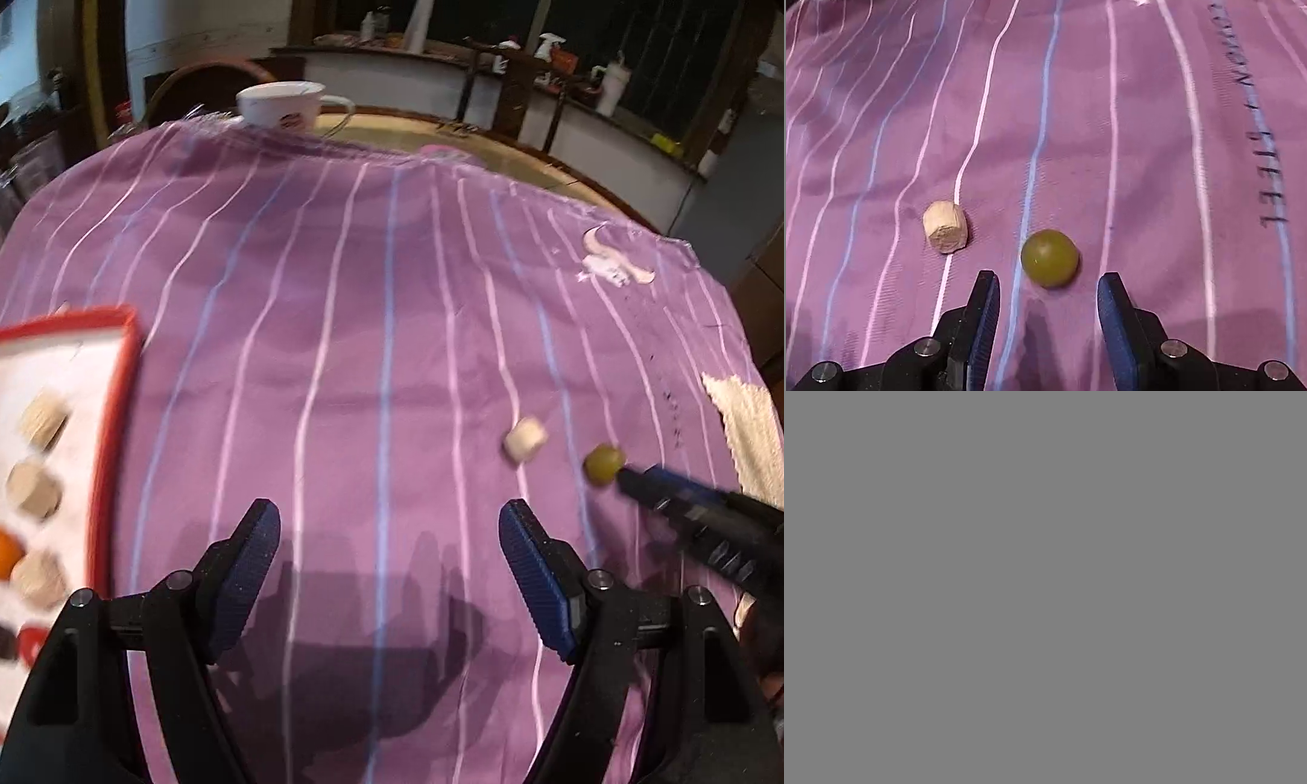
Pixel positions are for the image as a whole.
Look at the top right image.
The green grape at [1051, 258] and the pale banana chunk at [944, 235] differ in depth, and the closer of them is the green grape.
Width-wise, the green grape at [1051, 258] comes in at 1.1 inches.
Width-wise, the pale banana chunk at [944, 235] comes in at 0.9 inches.
